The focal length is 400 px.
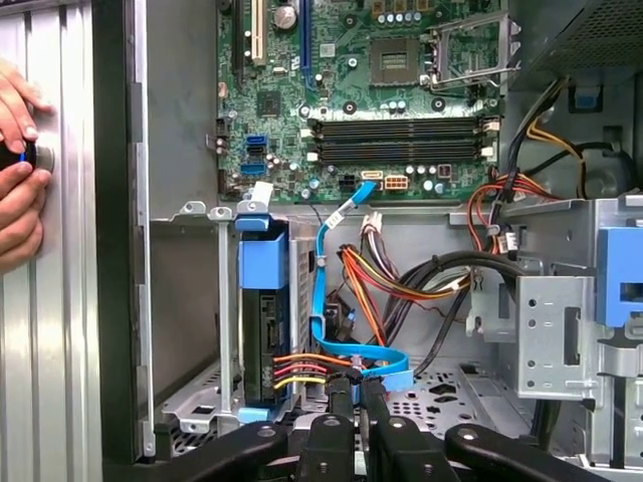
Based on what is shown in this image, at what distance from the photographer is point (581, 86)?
0.33 metres

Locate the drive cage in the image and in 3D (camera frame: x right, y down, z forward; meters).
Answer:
(192, 302), at (-0.104, 0.046, 0.319)

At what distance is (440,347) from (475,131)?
0.609ft

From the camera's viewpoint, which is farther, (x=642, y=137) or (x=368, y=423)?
(x=642, y=137)

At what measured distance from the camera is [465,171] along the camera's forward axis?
1.110ft

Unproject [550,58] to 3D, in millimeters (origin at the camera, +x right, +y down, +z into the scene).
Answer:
(161, -132, 277)

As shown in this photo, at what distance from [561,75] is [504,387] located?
0.25 m

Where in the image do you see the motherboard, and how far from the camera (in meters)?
(352,100), 0.349 meters

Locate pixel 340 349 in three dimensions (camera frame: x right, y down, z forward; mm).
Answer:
(12, 67, 258)

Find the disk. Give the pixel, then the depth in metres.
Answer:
[269, 342], 0.224 metres

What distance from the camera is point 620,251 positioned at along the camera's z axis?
0.590ft

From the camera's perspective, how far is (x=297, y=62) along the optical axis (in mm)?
355

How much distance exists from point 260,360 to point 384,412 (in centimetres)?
11.2

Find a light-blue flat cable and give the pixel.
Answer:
[320, 287]

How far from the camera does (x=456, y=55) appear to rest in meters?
0.34

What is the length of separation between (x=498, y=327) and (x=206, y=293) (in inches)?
9.48

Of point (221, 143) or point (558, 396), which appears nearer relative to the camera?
point (558, 396)

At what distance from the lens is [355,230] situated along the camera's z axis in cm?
36.3

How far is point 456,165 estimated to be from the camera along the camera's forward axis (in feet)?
1.11

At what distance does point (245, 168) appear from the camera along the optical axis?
36.1 centimetres

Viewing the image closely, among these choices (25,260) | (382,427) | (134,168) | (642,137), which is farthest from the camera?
(25,260)
